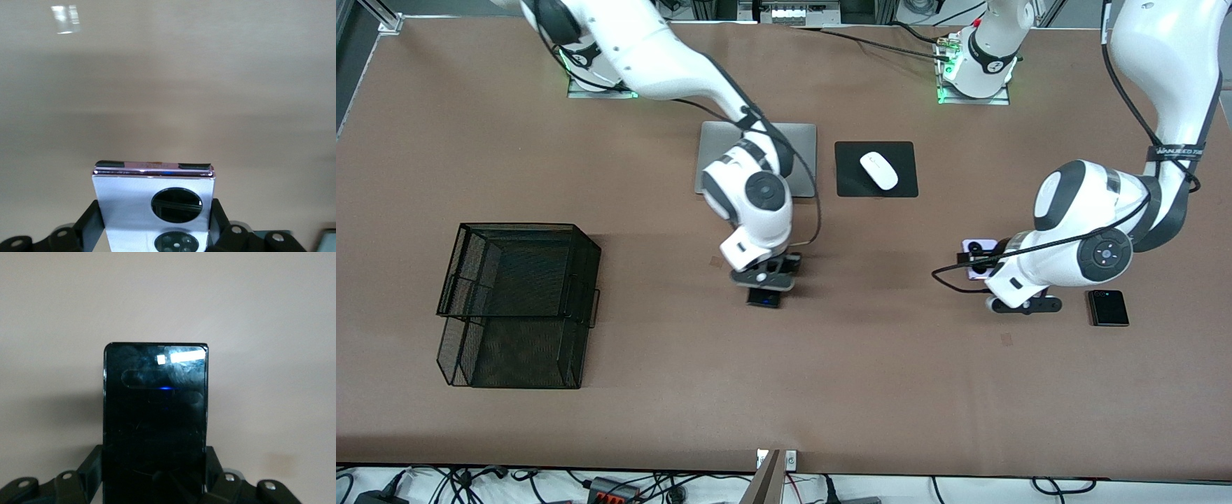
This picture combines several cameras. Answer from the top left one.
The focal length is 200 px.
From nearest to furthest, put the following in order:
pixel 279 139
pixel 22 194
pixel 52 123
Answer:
pixel 52 123 < pixel 279 139 < pixel 22 194

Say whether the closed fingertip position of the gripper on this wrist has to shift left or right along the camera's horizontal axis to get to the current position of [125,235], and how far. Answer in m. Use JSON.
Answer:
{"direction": "left", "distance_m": 0.021}

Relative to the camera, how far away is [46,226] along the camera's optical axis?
369 millimetres

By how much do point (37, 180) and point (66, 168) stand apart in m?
0.056

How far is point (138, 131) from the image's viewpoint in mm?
303

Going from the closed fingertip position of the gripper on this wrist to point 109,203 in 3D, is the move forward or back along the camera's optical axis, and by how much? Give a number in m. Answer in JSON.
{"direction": "back", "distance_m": 0.034}

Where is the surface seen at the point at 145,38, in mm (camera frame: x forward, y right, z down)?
(254, -31, -112)

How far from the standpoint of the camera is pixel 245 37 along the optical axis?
258 millimetres

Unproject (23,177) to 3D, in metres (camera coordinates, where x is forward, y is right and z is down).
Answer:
(0.327, -0.236, 0.080)

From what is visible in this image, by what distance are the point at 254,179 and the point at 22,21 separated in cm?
39.8

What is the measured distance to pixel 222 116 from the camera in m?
0.299

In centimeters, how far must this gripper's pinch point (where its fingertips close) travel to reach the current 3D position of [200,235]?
4.2

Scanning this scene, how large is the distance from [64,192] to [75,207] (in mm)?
36

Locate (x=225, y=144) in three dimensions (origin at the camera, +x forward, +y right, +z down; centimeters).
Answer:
(31.6, 8.7, 2.5)

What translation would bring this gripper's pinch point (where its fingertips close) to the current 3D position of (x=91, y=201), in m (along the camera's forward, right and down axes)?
(0.186, -0.126, 0.063)

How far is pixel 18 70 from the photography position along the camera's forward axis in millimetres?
263

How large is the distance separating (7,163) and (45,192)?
72mm

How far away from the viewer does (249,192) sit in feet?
1.165

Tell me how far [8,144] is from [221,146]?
1.063ft

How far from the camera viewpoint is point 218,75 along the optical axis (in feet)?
0.901

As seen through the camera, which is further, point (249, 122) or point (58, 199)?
point (58, 199)

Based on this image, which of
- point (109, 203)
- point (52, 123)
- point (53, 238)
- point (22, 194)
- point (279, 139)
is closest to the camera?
point (53, 238)

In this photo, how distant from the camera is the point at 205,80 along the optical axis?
0.277 meters

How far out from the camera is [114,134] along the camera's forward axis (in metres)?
0.303

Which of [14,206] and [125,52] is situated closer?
[125,52]

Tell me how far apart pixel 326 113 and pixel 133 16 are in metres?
0.307

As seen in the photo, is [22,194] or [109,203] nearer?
[109,203]
